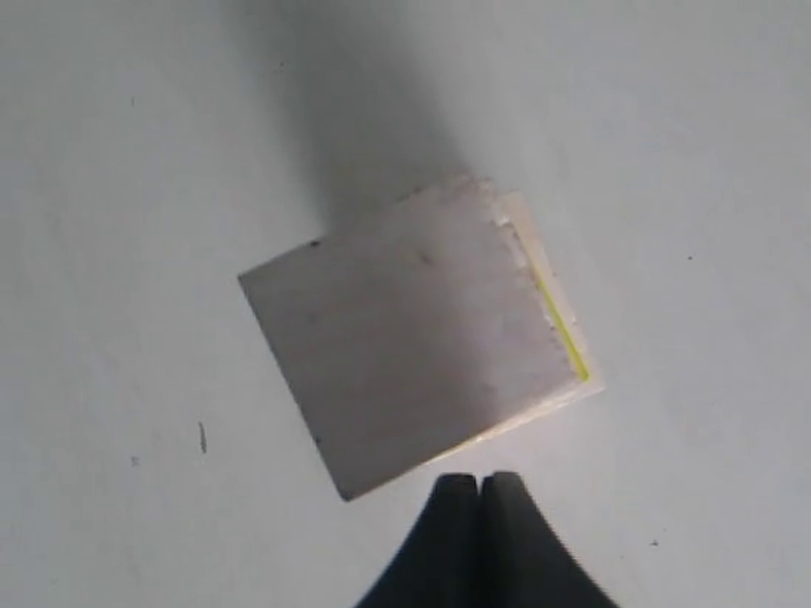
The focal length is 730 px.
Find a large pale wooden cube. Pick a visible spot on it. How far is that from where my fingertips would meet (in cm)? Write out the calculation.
Where the fingertips would meet: pixel (480, 529), depth ~ 12.0 cm
Large pale wooden cube: pixel (421, 332), depth ~ 10.7 cm
Ahead = object depth - fingertip depth = 10.7 - 12.0 = -1.3 cm
Right of the fingertips ~ -0.9 cm
Down from the fingertips ~ -3.3 cm
Distance = sqrt(ahead**2 + right**2 + down**2) = sqrt((-1.3)**2 + (-0.9)**2 + (-3.3)**2) = 3.7 cm
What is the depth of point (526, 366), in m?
0.106
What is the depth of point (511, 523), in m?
0.098
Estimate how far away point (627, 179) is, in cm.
34.8
